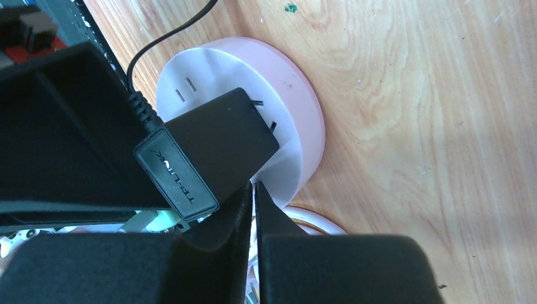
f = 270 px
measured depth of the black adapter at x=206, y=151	9.9 centimeters
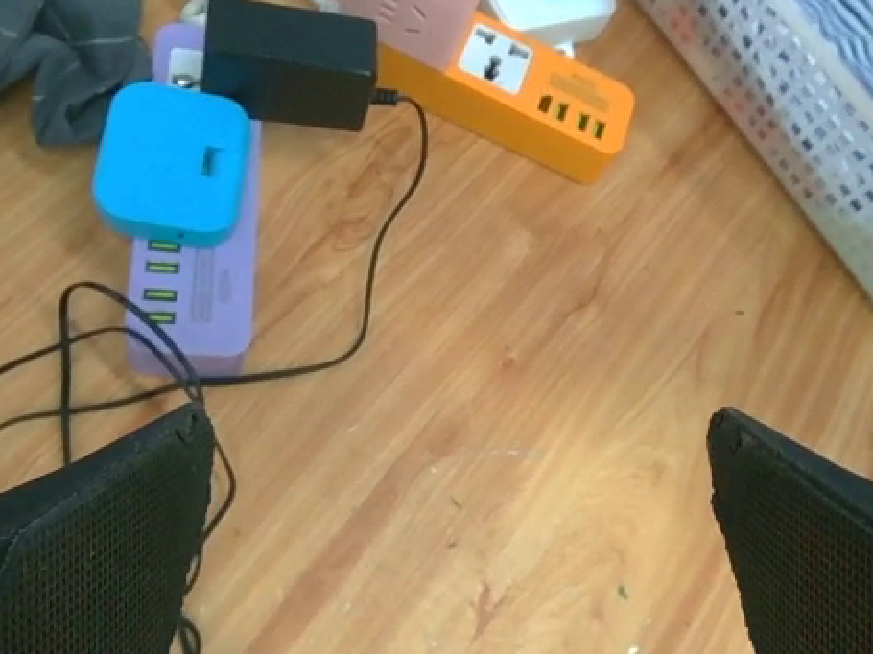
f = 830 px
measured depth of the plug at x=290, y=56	33.6 centimeters
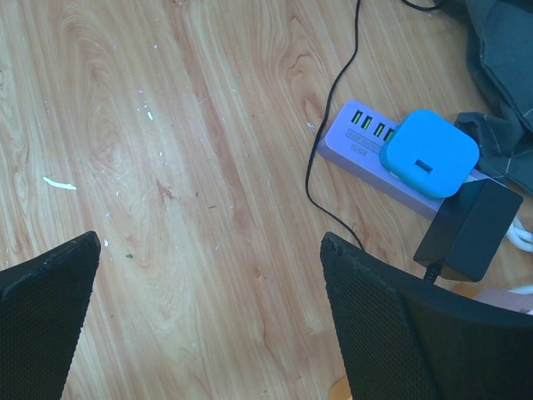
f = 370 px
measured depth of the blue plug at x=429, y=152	29.3 centimeters
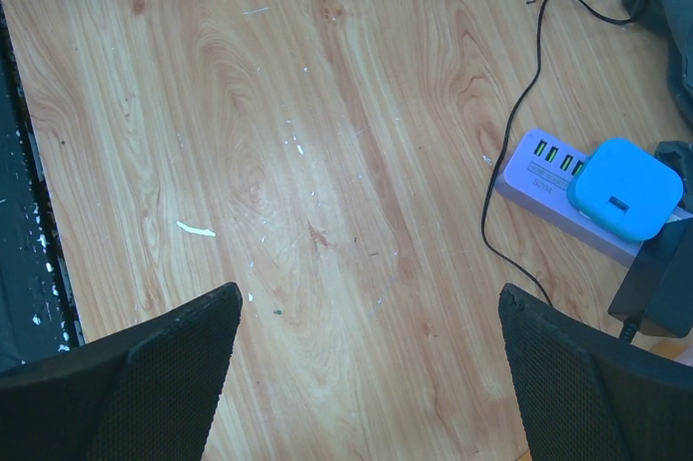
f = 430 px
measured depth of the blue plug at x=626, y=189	29.3 centimeters
